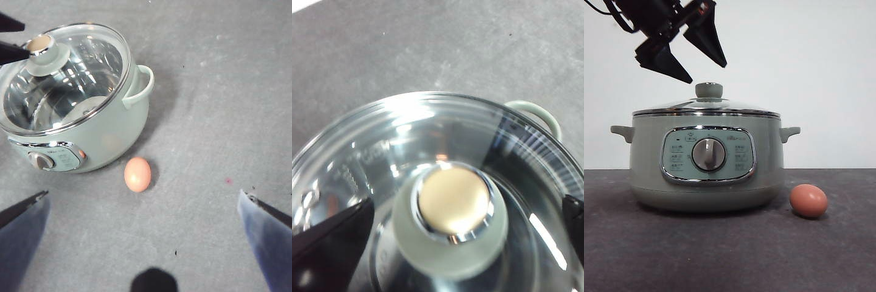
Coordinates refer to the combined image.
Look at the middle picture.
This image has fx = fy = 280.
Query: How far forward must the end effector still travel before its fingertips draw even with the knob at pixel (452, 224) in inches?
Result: 0.4 inches
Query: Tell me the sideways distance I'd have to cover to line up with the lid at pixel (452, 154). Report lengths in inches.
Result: 0.7 inches left
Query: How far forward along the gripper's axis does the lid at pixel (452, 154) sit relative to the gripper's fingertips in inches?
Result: 5.8 inches
